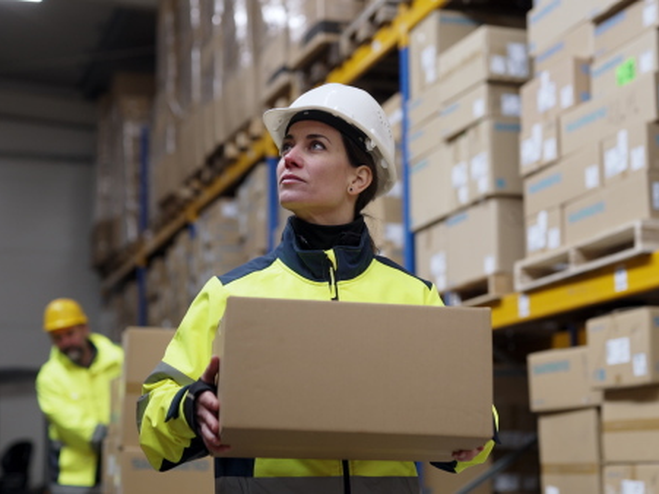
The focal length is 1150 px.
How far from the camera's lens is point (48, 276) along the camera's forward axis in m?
14.7

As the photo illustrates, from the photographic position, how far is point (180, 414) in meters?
2.25

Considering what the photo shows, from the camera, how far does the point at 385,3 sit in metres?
6.73

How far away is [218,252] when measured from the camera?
9.61m

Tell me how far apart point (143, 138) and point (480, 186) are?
774cm

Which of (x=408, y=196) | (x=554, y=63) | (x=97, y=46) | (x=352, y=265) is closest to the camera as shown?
(x=352, y=265)

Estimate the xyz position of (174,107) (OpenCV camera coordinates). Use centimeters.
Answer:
(-148, -133, 1098)

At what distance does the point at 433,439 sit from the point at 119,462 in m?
3.14

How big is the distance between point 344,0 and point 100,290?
8.40m

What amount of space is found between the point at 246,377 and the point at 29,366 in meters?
12.9

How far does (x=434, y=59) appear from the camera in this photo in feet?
20.5

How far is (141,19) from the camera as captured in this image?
13.1 metres

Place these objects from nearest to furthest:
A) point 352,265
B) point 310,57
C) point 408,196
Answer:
point 352,265
point 408,196
point 310,57

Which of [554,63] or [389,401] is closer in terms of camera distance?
[389,401]

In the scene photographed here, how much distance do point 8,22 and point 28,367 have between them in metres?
4.25

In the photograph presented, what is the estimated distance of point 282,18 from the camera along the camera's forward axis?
8.10m

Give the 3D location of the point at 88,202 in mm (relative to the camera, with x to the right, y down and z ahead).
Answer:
(-3170, -586, 15167)

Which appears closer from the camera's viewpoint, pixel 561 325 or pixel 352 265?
pixel 352 265

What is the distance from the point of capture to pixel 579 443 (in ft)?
16.9

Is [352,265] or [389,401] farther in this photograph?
[352,265]

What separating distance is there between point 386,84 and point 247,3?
59.6 inches

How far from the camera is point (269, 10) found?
831 cm

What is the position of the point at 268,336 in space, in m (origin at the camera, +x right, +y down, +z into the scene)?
(-0.12, 0.17, 2.18)
